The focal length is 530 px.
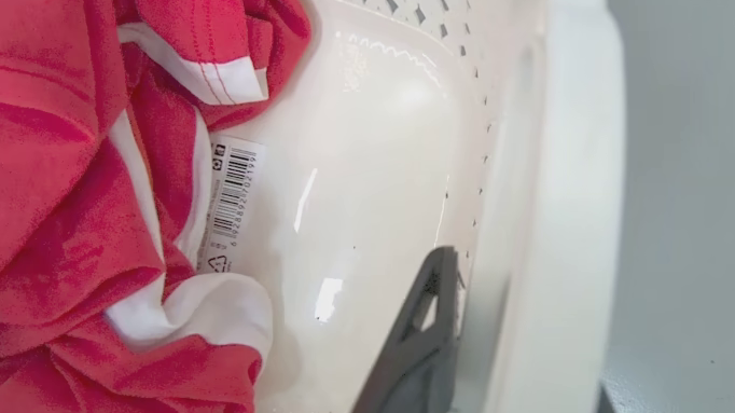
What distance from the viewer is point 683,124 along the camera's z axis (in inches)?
7.15

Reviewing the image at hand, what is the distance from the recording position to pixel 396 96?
0.666 ft

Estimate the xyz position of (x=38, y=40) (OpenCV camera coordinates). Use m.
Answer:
(-0.086, -0.044, 0.155)

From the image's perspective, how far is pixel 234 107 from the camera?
208mm

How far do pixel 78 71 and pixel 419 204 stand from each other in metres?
0.114

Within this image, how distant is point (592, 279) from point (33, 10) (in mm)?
164

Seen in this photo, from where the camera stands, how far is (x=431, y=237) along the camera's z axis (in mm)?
204

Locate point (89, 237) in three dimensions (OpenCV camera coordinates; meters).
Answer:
(-0.079, 0.009, 0.172)

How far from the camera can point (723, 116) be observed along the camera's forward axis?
0.582 ft

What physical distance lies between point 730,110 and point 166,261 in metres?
0.205

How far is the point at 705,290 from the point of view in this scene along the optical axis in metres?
0.183

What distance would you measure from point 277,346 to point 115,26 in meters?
0.125

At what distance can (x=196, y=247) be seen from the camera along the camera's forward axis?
204 mm

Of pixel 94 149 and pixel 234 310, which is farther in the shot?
pixel 234 310

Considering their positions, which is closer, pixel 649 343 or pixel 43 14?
pixel 43 14

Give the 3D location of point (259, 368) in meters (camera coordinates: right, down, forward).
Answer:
(-0.037, 0.058, 0.208)

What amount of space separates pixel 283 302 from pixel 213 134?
0.070 meters

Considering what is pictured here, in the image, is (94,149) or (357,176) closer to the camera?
(94,149)

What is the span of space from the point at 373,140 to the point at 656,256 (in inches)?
4.62

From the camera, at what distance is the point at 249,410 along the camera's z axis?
19.7 centimetres

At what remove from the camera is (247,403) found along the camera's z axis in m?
0.196
